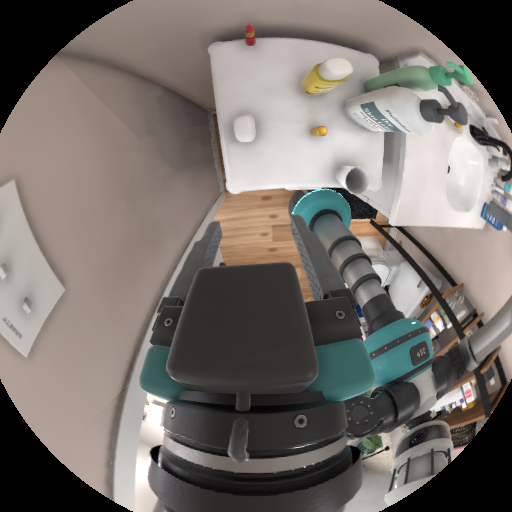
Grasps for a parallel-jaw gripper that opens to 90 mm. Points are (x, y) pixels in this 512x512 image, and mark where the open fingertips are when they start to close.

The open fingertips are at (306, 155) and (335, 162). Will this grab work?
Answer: No

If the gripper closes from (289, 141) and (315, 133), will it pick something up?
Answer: No

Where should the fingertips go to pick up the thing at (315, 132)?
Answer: [[312, 122], [318, 142]]

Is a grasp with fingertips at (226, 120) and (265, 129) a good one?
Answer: Yes

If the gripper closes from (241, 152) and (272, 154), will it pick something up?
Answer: No

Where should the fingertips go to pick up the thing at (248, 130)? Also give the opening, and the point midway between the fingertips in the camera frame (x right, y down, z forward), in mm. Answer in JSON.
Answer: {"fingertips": [[229, 129], [261, 128]], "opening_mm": 57, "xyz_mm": [-19, -225, 244]}

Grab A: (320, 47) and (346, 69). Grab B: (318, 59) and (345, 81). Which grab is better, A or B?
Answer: B

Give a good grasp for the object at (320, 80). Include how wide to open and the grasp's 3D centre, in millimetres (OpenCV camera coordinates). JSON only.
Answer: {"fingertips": [[318, 52], [335, 94]], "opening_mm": 77, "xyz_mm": [99, -255, 122]}

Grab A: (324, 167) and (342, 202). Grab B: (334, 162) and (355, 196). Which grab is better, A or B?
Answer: B

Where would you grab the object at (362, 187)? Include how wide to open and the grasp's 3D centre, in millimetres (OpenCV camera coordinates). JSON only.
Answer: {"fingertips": [[343, 194], [355, 159]], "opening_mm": 76, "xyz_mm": [182, -153, 274]}

